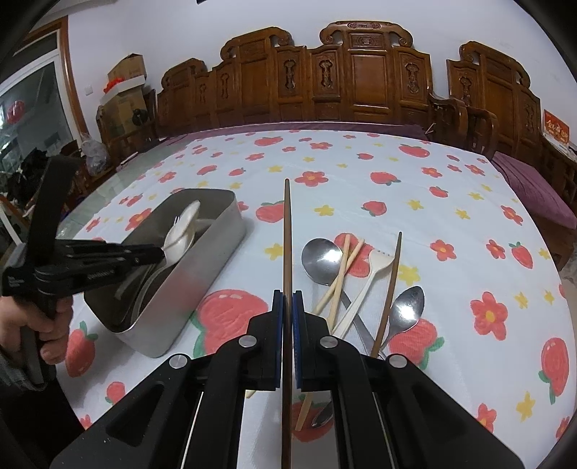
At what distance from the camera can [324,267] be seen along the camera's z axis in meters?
0.210

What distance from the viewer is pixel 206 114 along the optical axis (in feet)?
4.549

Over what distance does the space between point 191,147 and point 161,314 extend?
0.702 m

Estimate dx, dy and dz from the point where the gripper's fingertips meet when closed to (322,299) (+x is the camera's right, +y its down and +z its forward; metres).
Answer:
(0.031, 0.015, 0.069)

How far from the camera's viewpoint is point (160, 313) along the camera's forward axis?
0.163m

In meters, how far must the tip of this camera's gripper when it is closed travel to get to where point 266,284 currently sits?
0.098

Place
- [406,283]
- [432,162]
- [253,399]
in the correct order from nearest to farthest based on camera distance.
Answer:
[253,399] < [406,283] < [432,162]

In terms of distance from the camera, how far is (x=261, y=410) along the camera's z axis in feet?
0.438

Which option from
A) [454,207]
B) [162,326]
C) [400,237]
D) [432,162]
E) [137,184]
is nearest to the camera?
[162,326]

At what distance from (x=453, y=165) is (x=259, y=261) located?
0.469 metres

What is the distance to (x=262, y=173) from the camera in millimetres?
415

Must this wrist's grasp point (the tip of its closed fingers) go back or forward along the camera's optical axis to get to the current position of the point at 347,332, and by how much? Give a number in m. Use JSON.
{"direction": "forward", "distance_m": 0.044}

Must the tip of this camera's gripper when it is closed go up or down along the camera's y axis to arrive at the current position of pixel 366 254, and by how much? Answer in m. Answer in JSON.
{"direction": "up", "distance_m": 0.024}

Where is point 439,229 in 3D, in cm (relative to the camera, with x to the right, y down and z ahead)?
(20.0, -1.8, 24.3)

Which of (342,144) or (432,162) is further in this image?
(342,144)

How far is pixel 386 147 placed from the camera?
1.502ft

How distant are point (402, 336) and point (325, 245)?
0.117 metres

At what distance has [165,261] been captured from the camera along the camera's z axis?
24.7 centimetres

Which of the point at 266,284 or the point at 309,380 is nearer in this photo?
the point at 309,380

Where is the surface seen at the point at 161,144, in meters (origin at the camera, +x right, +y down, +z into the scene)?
(-0.991, -0.774, 1.419)

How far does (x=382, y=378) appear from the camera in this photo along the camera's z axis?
0.065 meters

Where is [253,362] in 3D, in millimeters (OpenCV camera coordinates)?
(-12, 44, 73)

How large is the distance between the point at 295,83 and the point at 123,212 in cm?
117.3

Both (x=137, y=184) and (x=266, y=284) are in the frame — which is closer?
(x=266, y=284)

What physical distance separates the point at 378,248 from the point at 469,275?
0.387 feet

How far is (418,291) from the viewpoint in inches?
6.67

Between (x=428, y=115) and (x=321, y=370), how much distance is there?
4.248 ft
